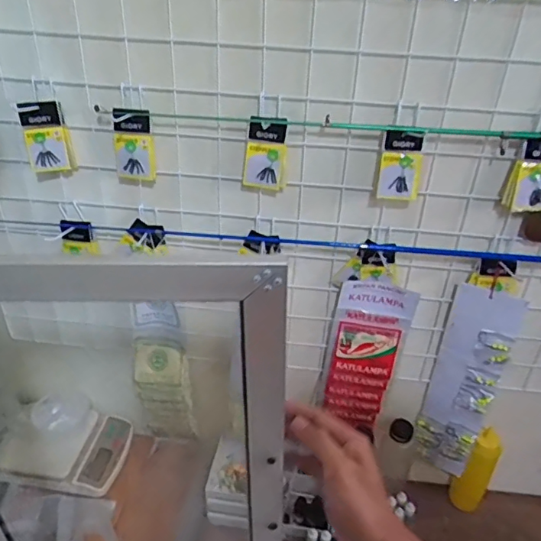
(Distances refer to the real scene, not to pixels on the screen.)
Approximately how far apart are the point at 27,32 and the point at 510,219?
666 mm

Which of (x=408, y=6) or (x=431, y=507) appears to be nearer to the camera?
(x=408, y=6)

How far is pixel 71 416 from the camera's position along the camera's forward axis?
1.015 m

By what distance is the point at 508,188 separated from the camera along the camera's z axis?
2.199ft

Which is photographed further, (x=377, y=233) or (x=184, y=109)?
(x=377, y=233)

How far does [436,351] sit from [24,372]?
752 millimetres

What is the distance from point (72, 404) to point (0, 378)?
5.62 inches

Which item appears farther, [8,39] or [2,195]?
[2,195]

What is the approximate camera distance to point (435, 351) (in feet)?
2.755

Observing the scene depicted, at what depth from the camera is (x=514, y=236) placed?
70.7cm

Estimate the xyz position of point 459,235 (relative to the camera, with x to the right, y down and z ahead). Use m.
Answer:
(0.263, -0.048, 0.722)

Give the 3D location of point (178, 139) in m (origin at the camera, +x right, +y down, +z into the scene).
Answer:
(-0.125, -0.178, 0.705)

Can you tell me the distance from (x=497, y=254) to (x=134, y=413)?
712mm

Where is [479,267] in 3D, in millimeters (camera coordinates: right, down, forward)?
(294, -4, 731)

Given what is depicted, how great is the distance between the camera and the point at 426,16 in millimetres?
601

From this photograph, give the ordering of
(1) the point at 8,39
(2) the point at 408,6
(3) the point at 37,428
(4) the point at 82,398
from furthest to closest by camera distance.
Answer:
(4) the point at 82,398, (3) the point at 37,428, (1) the point at 8,39, (2) the point at 408,6

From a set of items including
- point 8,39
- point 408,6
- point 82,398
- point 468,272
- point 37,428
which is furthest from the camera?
point 82,398

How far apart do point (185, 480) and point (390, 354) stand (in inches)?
19.89

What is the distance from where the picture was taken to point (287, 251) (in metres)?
0.778

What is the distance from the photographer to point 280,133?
673 millimetres

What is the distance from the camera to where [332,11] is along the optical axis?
605mm

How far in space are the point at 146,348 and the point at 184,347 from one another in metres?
0.064

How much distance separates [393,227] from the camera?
735 mm
